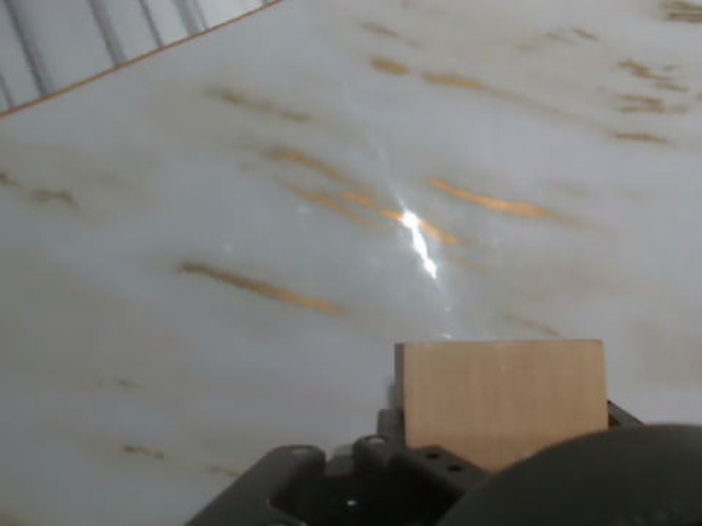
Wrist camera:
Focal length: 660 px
the point at 335,63 depth (cm): 36.6
camera depth of the point at 376,370 (cm): 34.1
the point at 138,215 camera range (cm): 36.2
spatial distance the point at 138,215 to the point at 335,63 (cm): 13.5
range to the point at 379,368 (cm): 34.1
the point at 664,86 z distance from camera (cm): 34.9
